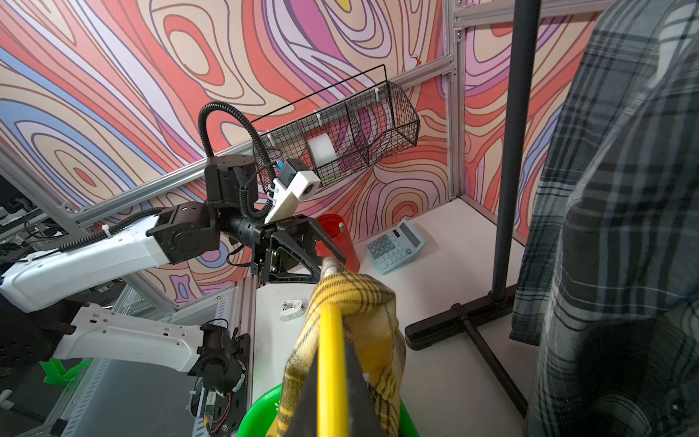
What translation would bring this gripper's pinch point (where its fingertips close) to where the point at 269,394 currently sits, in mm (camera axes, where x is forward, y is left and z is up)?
(327, 123, -232)

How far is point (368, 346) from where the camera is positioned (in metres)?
0.12

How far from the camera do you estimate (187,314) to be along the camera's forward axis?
78.5 centimetres

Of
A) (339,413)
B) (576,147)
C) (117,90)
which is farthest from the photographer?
(117,90)

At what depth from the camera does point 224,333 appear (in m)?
0.53

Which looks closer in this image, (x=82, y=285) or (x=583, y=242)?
(x=583, y=242)

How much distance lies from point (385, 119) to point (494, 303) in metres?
0.48

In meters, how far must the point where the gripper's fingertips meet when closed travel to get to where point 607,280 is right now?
0.17

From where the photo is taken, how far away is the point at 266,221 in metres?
0.34

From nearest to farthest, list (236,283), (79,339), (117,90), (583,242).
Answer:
(583,242)
(79,339)
(117,90)
(236,283)

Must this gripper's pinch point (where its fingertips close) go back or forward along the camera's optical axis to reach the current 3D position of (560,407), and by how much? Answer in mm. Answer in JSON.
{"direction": "forward", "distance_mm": 108}

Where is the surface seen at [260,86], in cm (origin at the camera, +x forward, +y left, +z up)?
(56.7, 18.0, 28.4)

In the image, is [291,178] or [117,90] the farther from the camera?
[117,90]

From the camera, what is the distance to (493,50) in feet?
1.75

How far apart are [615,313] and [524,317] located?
30.8cm

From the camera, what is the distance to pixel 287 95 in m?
0.59

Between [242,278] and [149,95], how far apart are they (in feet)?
1.74

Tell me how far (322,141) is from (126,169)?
0.47 meters

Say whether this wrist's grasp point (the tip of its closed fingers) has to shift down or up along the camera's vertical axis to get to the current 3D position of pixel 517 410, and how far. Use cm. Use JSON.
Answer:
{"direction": "down", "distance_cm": 23.4}

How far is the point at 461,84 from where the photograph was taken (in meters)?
0.65

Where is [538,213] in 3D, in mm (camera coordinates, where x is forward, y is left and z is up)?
(313, -258, 6)

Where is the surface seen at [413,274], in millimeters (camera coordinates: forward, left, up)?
(633, -197, -136)

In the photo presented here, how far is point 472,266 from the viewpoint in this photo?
60.1 cm

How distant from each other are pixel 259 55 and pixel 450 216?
0.65 m

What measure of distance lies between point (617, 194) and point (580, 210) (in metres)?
0.02

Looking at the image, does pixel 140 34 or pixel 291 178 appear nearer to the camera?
pixel 291 178

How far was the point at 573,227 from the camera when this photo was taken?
16.0cm
